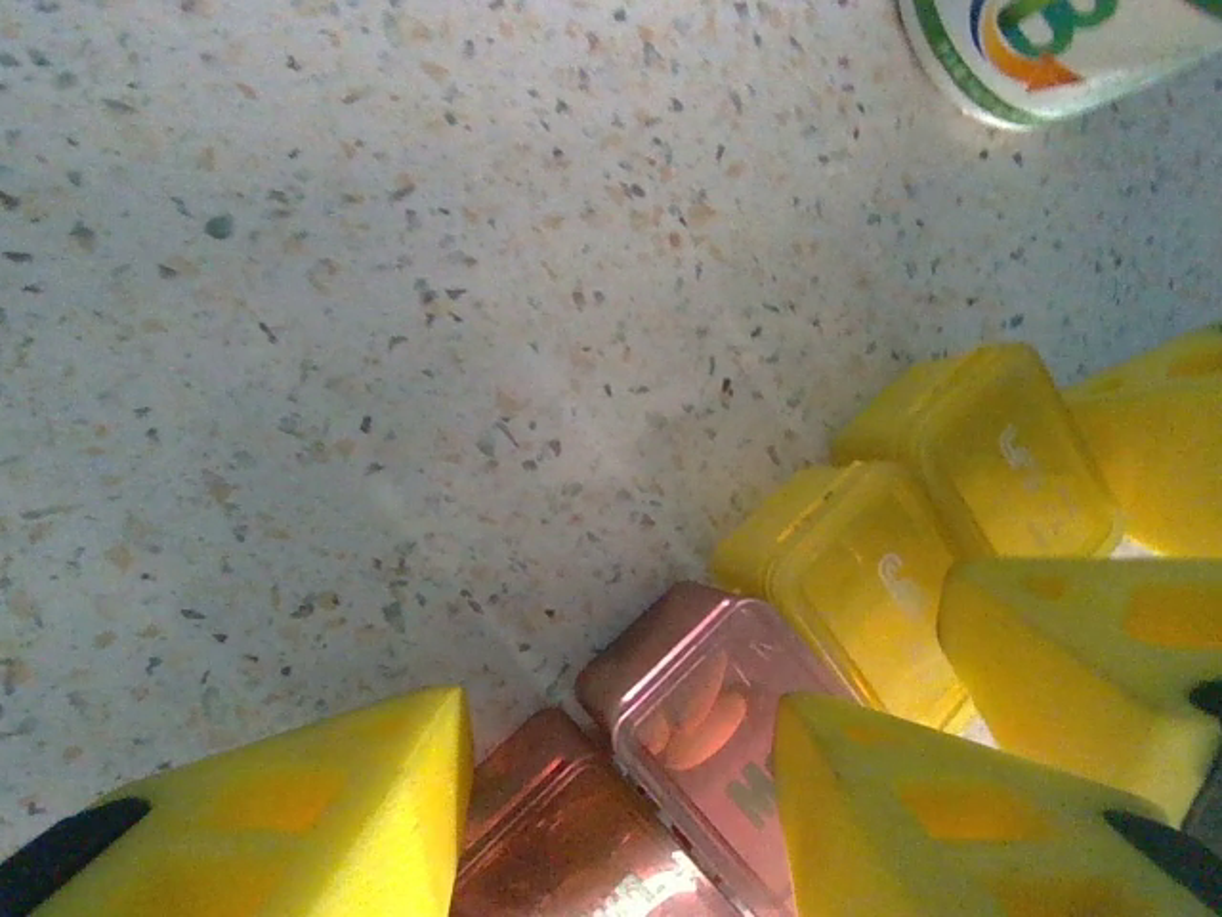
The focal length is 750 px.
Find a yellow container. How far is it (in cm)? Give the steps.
Position in the image: (846, 549)
Endpoints: (827, 653), (935, 517)
Span in pixels = √((935 − 827)² + (653 − 517)²) = 174 px
Physical span ≈ 2.6 cm
Depth = focal length × physical span ÷ span in pixels = 750 × 2.6 ÷ 174 = 11.2 cm
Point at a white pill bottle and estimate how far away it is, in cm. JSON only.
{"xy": [1024, 65], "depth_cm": 12.3}
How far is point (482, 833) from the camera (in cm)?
9.9
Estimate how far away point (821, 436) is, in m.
0.129
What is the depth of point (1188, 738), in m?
0.068
